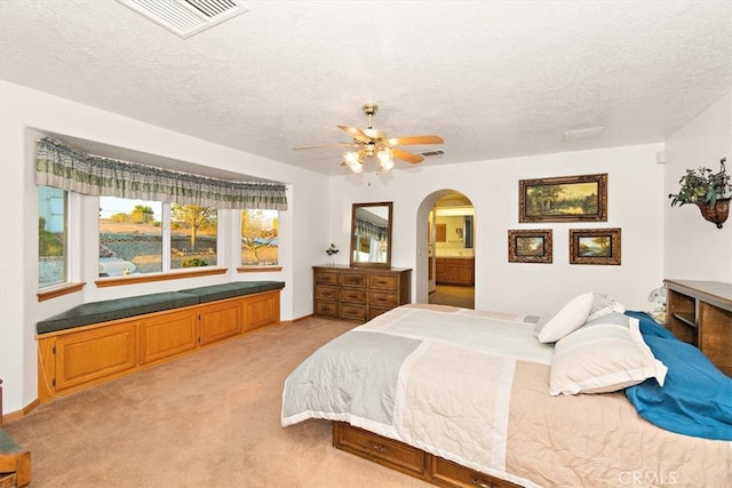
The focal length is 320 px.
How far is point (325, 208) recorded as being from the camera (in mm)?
6062

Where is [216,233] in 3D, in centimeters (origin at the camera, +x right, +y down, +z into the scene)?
(-235, -16, 500)

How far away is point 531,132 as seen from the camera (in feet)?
11.5

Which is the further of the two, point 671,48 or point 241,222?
point 241,222

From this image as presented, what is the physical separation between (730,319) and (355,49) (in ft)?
9.77

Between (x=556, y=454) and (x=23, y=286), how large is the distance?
3.82 meters

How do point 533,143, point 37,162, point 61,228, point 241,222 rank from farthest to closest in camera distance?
point 241,222
point 533,143
point 61,228
point 37,162

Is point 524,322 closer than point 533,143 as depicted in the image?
Yes

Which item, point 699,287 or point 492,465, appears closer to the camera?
point 492,465

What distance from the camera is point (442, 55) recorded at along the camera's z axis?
6.70ft

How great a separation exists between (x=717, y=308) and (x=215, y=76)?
3.81 m

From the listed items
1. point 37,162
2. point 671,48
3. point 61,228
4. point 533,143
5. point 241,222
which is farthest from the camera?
point 241,222

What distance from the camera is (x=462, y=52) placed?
2006mm

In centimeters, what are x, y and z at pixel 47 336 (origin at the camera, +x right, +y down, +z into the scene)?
(-272, 79, 271)

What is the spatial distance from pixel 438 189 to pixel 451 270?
14.9 ft

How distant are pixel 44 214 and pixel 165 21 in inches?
100

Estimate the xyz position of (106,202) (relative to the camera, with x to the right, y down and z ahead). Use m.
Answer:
(-3.09, -0.49, 3.79)

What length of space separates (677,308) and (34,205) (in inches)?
216

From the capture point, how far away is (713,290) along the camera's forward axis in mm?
2119

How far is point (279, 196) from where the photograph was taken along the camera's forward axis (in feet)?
16.7

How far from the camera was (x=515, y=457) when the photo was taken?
153 cm

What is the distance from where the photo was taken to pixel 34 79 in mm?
2402

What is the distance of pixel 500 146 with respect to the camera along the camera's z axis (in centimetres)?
411
